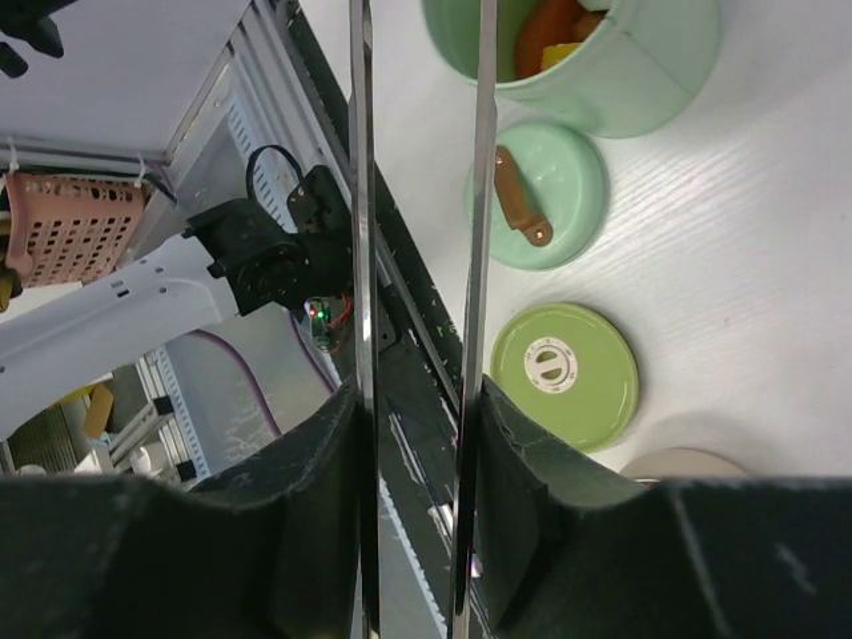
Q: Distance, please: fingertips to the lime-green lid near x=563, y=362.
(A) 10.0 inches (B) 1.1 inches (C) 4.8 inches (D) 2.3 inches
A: A
